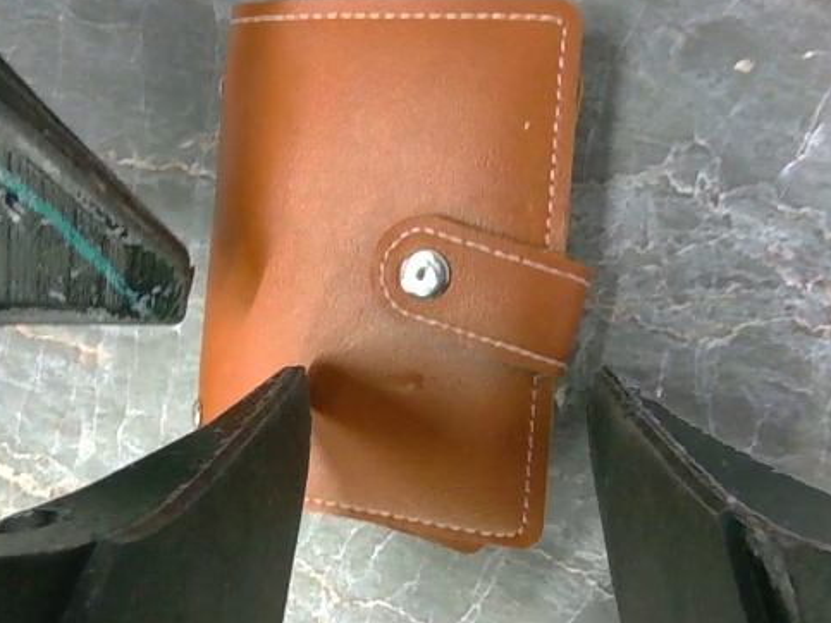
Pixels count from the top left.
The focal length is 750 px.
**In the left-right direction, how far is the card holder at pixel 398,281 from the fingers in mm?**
left 10 millimeters

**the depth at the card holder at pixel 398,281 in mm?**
~143 millimeters

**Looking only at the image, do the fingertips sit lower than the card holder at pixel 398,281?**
yes

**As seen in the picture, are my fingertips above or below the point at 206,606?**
above

